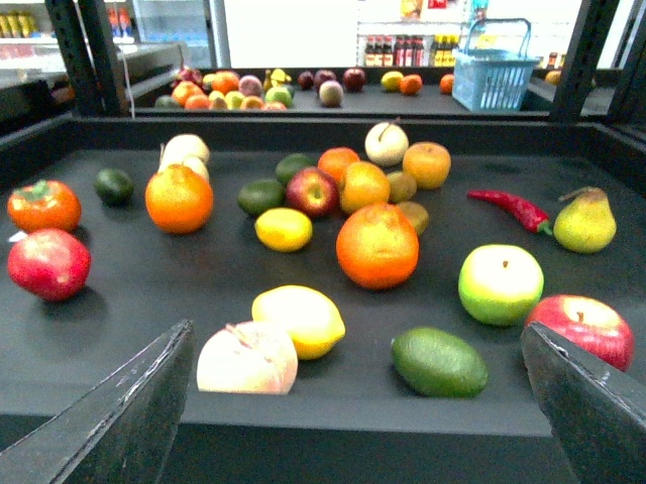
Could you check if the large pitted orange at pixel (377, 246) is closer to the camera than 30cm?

Nope.

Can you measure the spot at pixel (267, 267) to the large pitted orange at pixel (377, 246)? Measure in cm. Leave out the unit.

15.9

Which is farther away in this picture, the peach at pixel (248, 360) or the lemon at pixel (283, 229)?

lemon

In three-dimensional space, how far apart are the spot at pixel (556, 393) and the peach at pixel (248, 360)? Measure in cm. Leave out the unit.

25.0

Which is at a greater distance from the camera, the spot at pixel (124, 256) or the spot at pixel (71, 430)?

spot at pixel (124, 256)

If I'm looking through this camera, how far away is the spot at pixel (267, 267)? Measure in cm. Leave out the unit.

53.7

